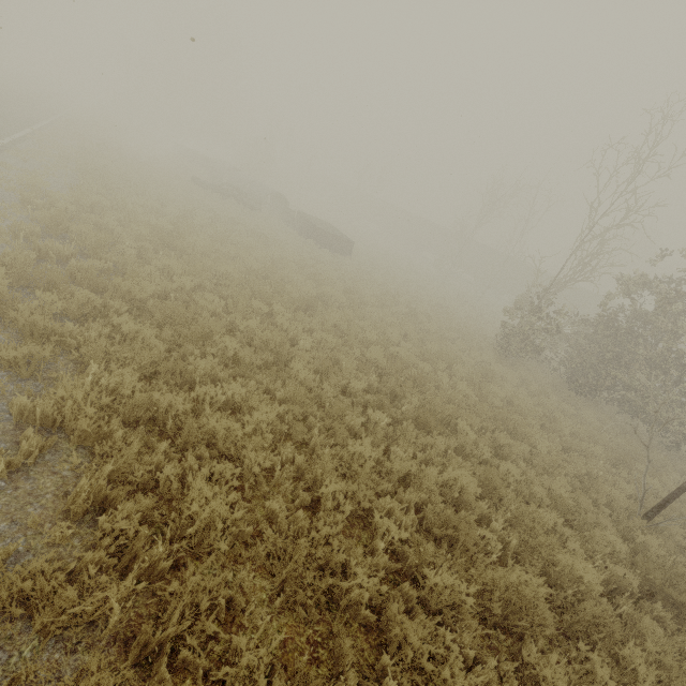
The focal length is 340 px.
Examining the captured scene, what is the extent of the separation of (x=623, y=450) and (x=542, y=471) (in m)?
5.80

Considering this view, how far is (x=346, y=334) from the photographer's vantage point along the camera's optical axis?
414 inches

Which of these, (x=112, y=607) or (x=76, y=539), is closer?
(x=112, y=607)

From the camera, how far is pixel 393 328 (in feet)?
40.0

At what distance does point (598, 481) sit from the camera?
822 centimetres

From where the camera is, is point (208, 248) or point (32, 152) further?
point (32, 152)

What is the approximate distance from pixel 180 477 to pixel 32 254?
607cm

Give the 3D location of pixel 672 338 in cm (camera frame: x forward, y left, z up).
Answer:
(1191, -1145, 17)

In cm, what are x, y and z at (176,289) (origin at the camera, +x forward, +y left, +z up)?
(866, 421, 134)

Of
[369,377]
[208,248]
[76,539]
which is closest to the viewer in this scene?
[76,539]

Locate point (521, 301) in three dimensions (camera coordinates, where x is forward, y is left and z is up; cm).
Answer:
(1566, -815, 188)

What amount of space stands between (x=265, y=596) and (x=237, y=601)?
0.40m

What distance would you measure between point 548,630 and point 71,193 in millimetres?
14278

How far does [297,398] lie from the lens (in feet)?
21.3

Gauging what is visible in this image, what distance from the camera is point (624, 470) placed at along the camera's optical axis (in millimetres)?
9984

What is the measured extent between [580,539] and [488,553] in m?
2.31

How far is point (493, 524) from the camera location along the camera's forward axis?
18.8 ft

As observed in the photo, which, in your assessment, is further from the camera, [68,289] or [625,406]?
[625,406]

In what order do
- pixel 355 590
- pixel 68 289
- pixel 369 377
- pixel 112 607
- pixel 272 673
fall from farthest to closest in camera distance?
pixel 369 377, pixel 68 289, pixel 355 590, pixel 272 673, pixel 112 607

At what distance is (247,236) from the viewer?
1584 cm
